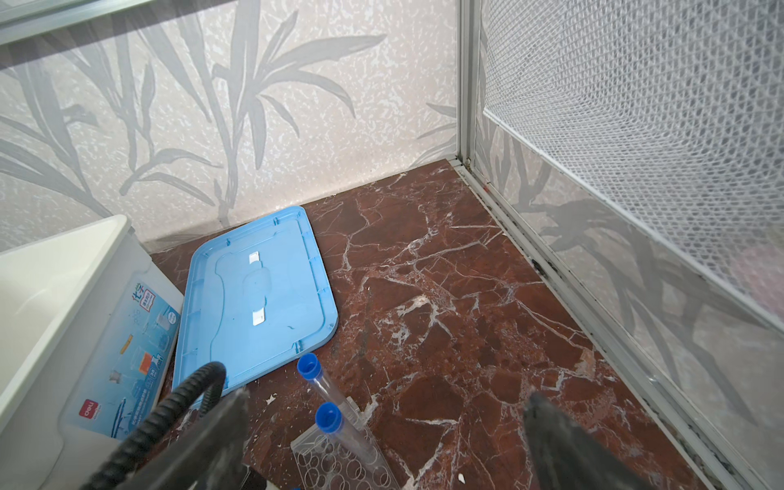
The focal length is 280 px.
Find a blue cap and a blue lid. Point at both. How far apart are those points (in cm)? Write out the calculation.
Blue cap: pixel (328, 414), depth ≈ 18.3 cm
Blue lid: pixel (259, 310), depth ≈ 45.4 cm
Gap in the image plane ≈ 16.4 cm
Depth gap = 45.4 − 18.3 = 27.1 cm
Straight-line distance = √(gap in the image plane² + depth gap²) = √(16.4² + 27.1²) = 31.7 cm
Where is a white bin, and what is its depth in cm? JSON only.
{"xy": [61, 279], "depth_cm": 44.4}
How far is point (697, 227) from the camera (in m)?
0.169
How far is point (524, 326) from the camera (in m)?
0.359
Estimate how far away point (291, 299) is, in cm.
45.8
